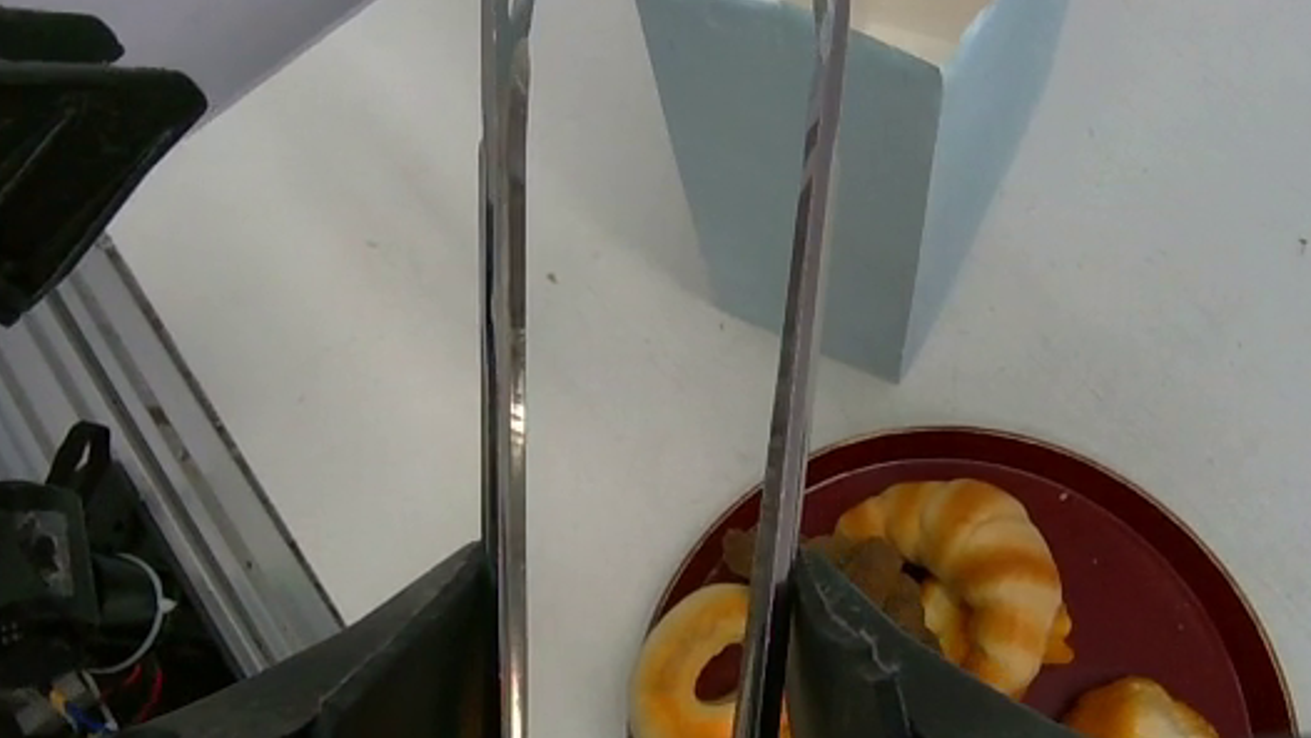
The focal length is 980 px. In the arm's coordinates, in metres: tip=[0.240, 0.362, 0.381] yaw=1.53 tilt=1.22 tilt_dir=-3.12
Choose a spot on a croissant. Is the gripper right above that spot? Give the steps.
Croissant: pixel (955, 557)
Where the gripper would land: (781, 722)
Gap right in the image ≈ 0.083 m
Gap up in the image ≈ 0.068 m
Image right, in the arm's axes = (cos(yaw), sin(yaw)) = (cos(1.53), sin(1.53)) = (0.041, 0.999)
Image up, in the arm's axes = (-sin(yaw), cos(yaw)) = (-0.999, 0.041)
Move = gap right × image right + gap up × image up = 0.083 × (0.041, 0.999) + 0.068 × (-0.999, 0.041) = (-0.065, 0.086) m
Target = tip + move = (0.240, 0.362) + (-0.065, 0.086) = (0.175, 0.448) m
Length of the move = √((-0.065)² + 0.086²) = 0.108 m
Lined up (within 0.02 m)? 0.108 ≥ 0.02, so no
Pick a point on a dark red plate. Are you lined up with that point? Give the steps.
Dark red plate: pixel (1180, 597)
Where the gripper would land: (781, 722)
Gap right in the image ≈ 0.195 m
Gap up in the image ≈ 0.058 m
Image right, in the arm's axes = (cos(yaw), sin(yaw)) = (cos(1.53), sin(1.53)) = (0.041, 0.999)
Image up, in the arm's axes = (-sin(yaw), cos(yaw)) = (-0.999, 0.041)
Move = gap right × image right + gap up × image up = 0.195 × (0.041, 0.999) + 0.058 × (-0.999, 0.041) = (-0.050, 0.197) m
Target = tip + move = (0.240, 0.362) + (-0.050, 0.197) = (0.190, 0.559) m
Length of the move = √((-0.050)² + 0.197²) = 0.203 m
Lined up (within 0.02 m)? 0.203 ≥ 0.02, so no
